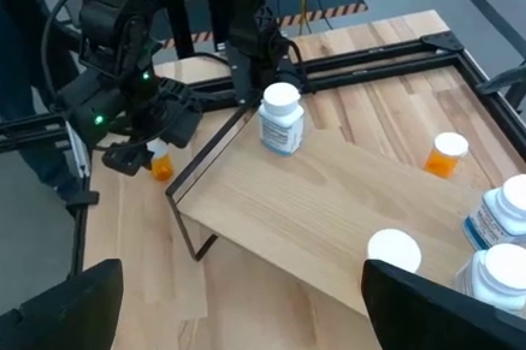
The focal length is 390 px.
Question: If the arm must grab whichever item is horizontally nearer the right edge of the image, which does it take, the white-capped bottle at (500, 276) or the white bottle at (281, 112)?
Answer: the white-capped bottle

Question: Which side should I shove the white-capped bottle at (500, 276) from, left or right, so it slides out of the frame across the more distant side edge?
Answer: right

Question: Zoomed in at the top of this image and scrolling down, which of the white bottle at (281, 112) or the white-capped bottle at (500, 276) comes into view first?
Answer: the white bottle

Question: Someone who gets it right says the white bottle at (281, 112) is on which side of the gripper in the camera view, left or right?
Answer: right

